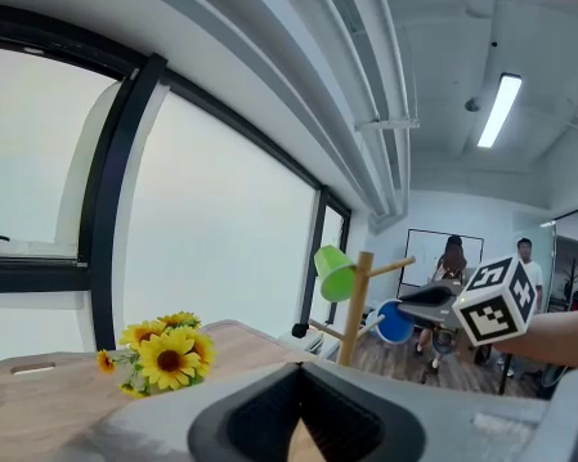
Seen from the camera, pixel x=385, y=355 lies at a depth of 200.7 cm.
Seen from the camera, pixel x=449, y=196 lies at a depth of 263.6 cm.
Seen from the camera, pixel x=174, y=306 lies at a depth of 83.8 cm.
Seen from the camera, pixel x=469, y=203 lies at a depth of 246.1 cm.
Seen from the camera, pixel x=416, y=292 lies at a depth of 27.8 cm.
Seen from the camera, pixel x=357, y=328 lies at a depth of 23.1 cm.
